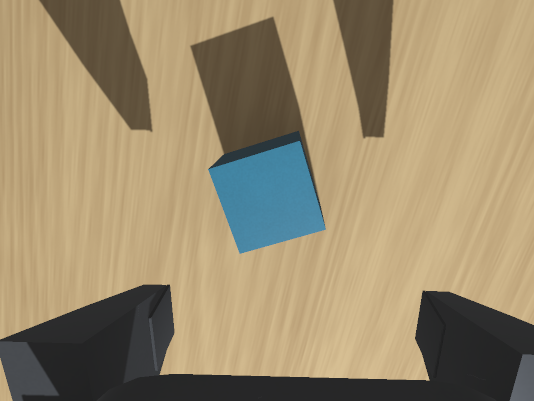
In the left-right direction, the cube located at (x=268, y=193) is displaced from the claw by 0.9 cm to the left.
To center pixel (x=378, y=348) on the tool axis, the gripper moves 3.9 cm to the right and 4.8 cm down.
For alignment with pixel (x=98, y=48), the direction of travel is left.
Only counting the approach direction, the cube located at (x=268, y=193) is forward of the fingertip plane by 1.8 cm.
Pixel (x=98, y=48) lies ahead of the gripper tips, along the gripper axis, by 5.0 cm.
The up/down offset of the cube located at (x=268, y=193) from the tool axis, in the gripper's frame, is 3.4 cm up.
